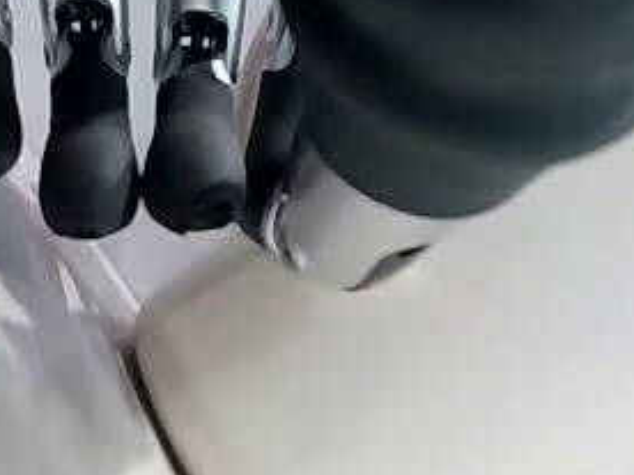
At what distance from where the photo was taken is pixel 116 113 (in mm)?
122

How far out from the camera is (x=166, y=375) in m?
0.138

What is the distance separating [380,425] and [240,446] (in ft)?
0.080

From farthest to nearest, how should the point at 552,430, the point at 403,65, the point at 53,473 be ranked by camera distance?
the point at 552,430
the point at 53,473
the point at 403,65

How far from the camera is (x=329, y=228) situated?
0.344 ft

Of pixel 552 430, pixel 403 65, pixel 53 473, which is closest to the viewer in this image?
pixel 403 65

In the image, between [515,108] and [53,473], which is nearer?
[515,108]

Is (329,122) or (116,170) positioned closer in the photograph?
(329,122)

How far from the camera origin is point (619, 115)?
7.2cm

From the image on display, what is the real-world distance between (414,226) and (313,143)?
17 mm

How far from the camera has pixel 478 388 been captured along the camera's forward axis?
12.7 centimetres

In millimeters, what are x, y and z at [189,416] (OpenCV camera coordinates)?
(-23, 32, 131)

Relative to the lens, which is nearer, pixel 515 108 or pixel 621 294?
pixel 515 108

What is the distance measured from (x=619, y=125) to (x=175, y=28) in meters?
0.081

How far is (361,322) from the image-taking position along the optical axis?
0.432 ft

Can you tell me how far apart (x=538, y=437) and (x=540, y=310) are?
2.0 centimetres

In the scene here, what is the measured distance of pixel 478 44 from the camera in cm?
6.4

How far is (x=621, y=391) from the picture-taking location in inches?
5.07

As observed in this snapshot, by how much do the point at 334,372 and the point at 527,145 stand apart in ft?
0.215

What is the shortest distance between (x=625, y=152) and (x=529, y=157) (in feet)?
0.347

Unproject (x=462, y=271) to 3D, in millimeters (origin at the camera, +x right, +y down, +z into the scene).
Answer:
(31, 7, 171)

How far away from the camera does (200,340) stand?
0.133 metres

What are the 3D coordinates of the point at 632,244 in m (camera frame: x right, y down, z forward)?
(0.064, 0.000, 0.167)
